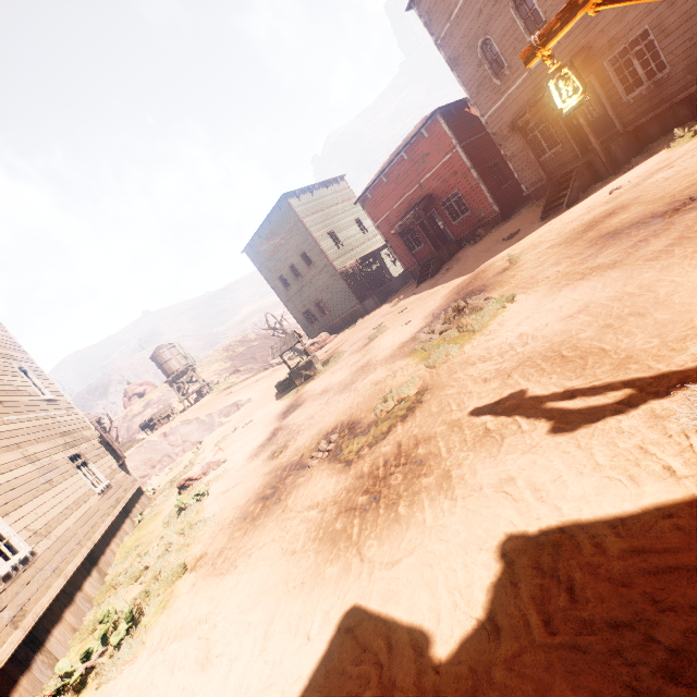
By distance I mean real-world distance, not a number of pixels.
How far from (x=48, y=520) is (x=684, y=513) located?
1134 cm

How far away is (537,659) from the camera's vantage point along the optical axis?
1928 millimetres

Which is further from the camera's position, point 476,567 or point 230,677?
point 230,677

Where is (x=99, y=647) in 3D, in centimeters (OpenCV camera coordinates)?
(-384, 462, 538)

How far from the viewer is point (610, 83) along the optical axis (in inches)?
479

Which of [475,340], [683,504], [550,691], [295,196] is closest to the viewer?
[550,691]

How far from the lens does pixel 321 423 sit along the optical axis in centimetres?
882

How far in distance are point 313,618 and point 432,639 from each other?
1.35 m

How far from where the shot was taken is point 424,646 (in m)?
2.38

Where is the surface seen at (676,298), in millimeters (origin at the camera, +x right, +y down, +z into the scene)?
(3737, -564, 3967)

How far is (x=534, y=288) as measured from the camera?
7.38 meters

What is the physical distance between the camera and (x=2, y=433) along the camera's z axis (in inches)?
356

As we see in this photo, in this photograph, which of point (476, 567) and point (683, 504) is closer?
point (683, 504)

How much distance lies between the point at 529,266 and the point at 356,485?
725 cm

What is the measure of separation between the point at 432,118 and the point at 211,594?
71.1 ft

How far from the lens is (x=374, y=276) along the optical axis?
30.0 meters

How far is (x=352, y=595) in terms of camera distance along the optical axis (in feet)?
10.5

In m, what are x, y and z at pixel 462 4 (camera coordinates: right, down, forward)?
(4.70, -14.19, 14.39)

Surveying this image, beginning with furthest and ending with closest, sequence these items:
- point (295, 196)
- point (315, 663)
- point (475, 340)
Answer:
point (295, 196)
point (475, 340)
point (315, 663)

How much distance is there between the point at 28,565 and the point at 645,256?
12.2 metres

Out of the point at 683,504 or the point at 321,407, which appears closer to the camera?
the point at 683,504

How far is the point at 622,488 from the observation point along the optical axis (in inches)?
97.3

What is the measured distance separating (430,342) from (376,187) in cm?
1828
